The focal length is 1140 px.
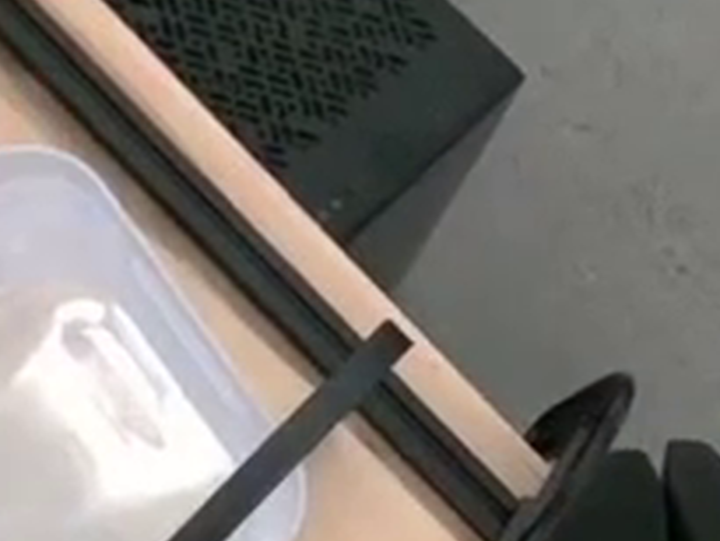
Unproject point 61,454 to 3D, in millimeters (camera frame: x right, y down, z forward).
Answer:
(-92, 58, 373)

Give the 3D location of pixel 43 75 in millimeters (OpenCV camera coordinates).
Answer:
(-130, -81, 504)

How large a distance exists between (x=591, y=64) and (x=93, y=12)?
3.620ft

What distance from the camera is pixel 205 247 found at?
0.495 meters

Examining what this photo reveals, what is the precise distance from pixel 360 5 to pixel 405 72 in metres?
0.062

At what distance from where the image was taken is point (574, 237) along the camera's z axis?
57.39 inches

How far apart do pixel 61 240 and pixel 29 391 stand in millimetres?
57

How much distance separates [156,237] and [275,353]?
7.0 cm

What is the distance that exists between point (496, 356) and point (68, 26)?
3.132 feet

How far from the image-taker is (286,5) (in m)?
0.851

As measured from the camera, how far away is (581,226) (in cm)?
146.4

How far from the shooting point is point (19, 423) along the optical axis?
37.8 cm

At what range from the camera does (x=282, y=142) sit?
814mm

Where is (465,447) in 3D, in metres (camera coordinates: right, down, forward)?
(0.047, 0.077, 0.488)

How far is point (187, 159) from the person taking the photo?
19.80 inches

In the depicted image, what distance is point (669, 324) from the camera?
4.723 ft

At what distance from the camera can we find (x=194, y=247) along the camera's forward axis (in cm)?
50.0
